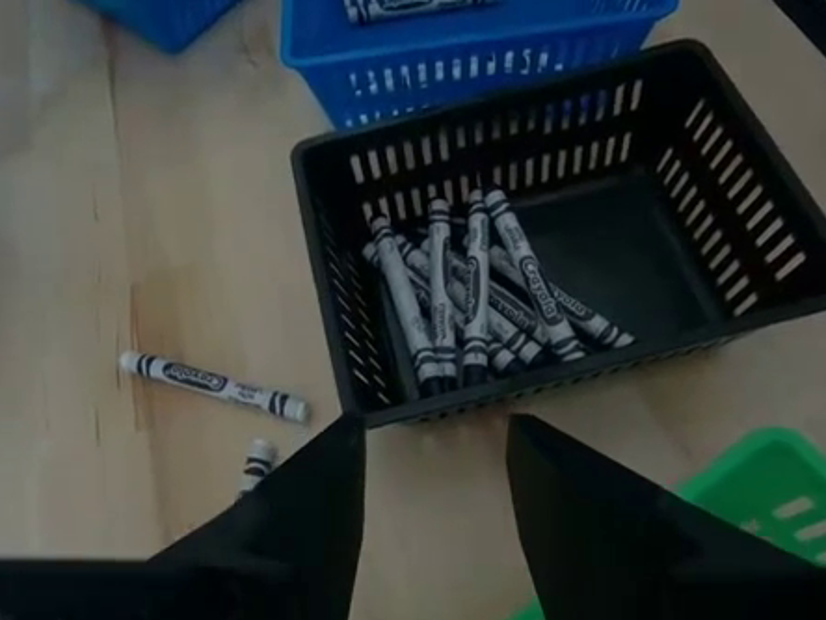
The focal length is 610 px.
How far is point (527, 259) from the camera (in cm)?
22.3
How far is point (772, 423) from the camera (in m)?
0.210
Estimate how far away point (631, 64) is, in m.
0.218
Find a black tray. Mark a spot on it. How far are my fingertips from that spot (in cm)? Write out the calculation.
Where the fingertips would meet: pixel (443, 446), depth ≈ 11.0 cm
Black tray: pixel (588, 222), depth ≈ 25.1 cm
Forward = object depth - fingertip depth = 25.1 - 11.0 = 14.1 cm
Right of the fingertips ≈ 7.4 cm
Down from the fingertips ≈ -6.8 cm
Straight-line distance = sqrt(forward^2 + right^2 + down^2) = sqrt(14.1^2 + 7.4^2 + (-6.8)^2) = 17.3 cm
